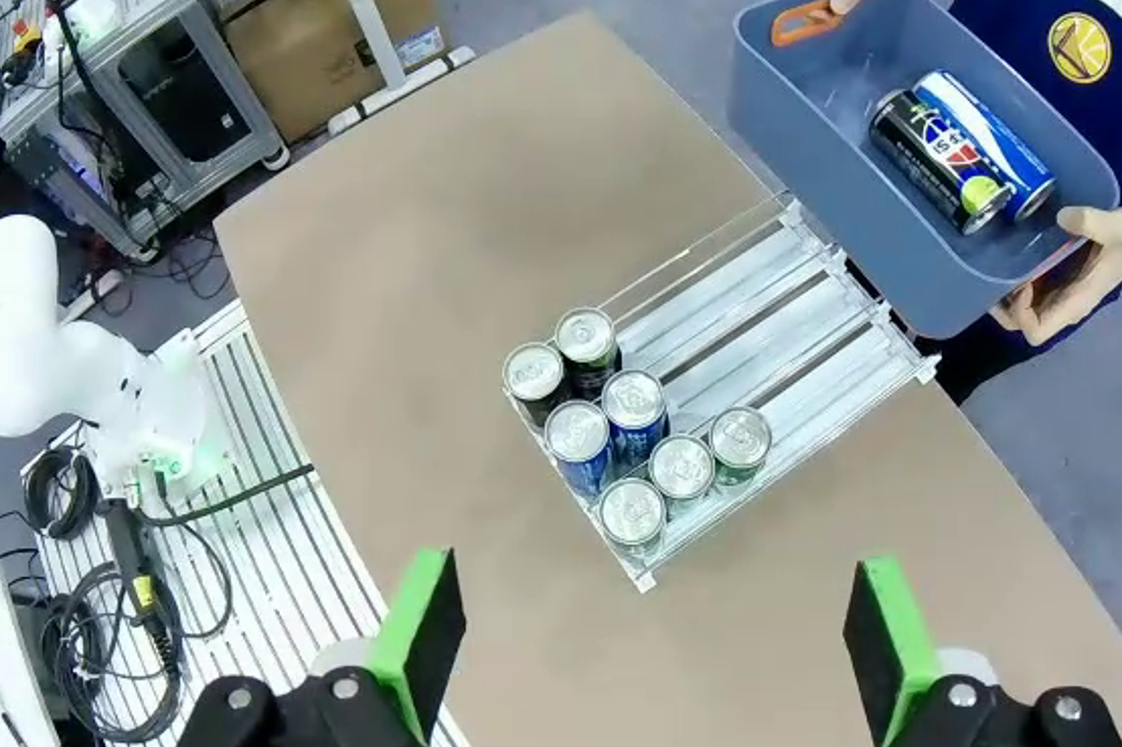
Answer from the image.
Between the claim that the blue-and-white can at <1029, 177> is further left than the green can at <740, 436> and the claim that the green can at <740, 436> is further left than the blue-and-white can at <1029, 177>, which is mistaken, the first claim or the second claim? Answer: the first claim
If only a small patch of counter is free, is the blue-grey plastic bin at <827, 158> the better one to put there rather than the black can at <912, 132>? Answer: no
If the photo were rotated 180 degrees, would the black can at <912, 132> be to the right or left of the green can at <740, 436>? Answer: left
Which vertical edge of the picture, left or right, is furthest from the blue-grey plastic bin at <827, 158>? Answer: left
Suppose two copies of the blue-and-white can at <1029, 177> slid sideways at the same speed in opposite directions. Which way, left or right, is the one that exits the photo first going? Answer: right
A snug case is made for the black can at <912, 132> and another for the blue-grey plastic bin at <827, 158>. Which case should the gripper reach for to store the blue-grey plastic bin at <827, 158>, the bigger box or the smaller box? Answer: the bigger box
